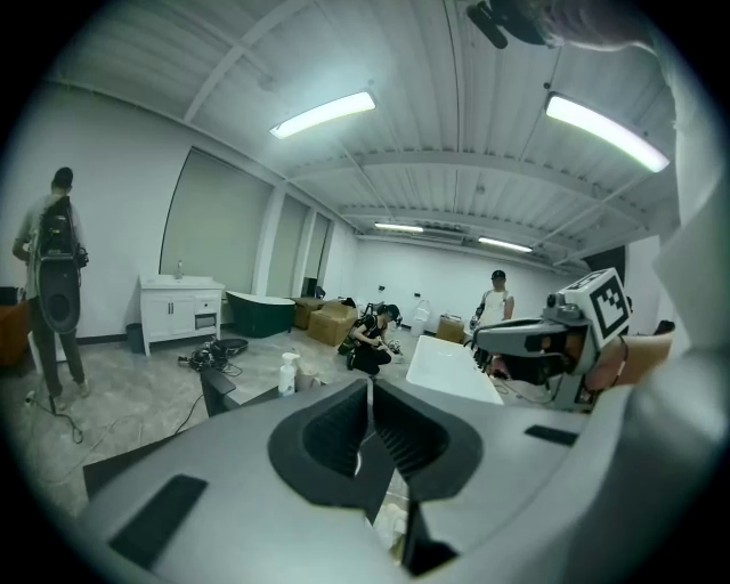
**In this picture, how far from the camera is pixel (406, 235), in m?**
4.798m.

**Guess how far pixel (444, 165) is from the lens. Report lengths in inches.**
65.5in.

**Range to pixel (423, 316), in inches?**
182.3in.

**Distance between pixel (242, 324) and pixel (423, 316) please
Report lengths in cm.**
415.6cm.

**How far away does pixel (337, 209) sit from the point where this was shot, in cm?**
402.0cm.

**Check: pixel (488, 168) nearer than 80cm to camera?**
Nope.

